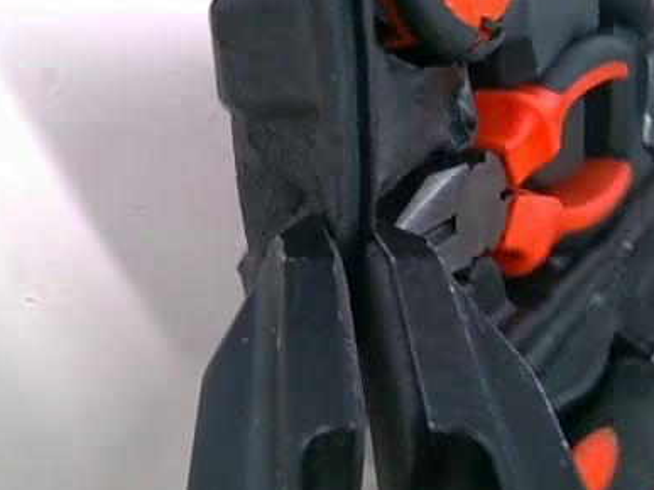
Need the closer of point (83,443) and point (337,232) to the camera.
point (337,232)

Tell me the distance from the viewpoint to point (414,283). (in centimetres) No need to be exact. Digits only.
8

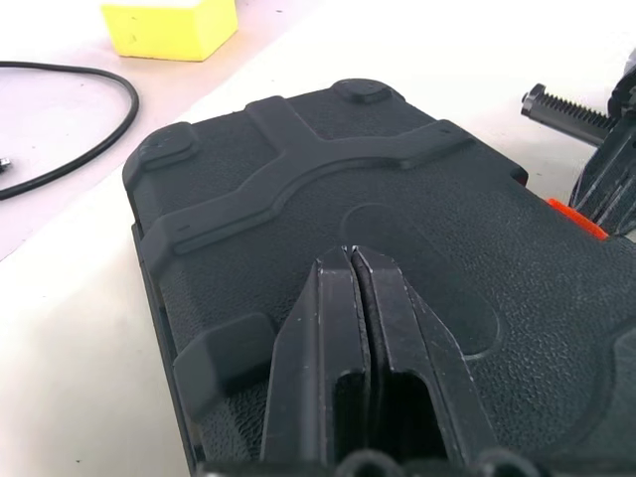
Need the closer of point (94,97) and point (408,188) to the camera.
point (408,188)

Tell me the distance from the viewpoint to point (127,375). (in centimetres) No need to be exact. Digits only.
15

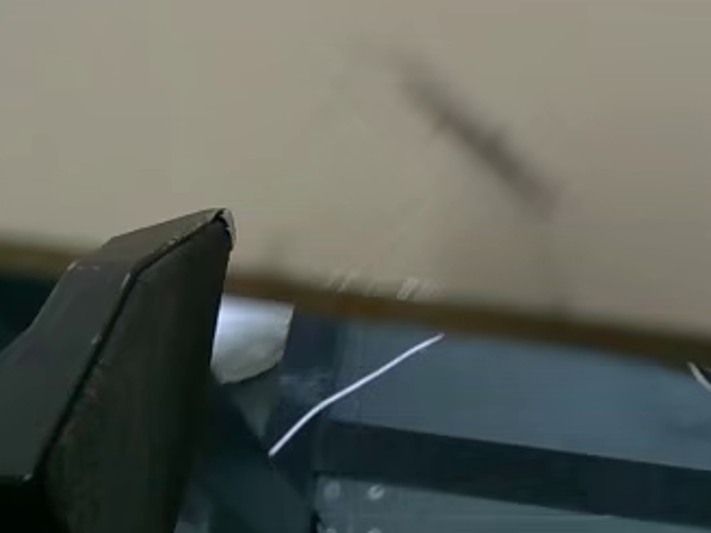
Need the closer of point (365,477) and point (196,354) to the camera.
point (196,354)

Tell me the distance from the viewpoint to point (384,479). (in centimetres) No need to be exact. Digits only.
88

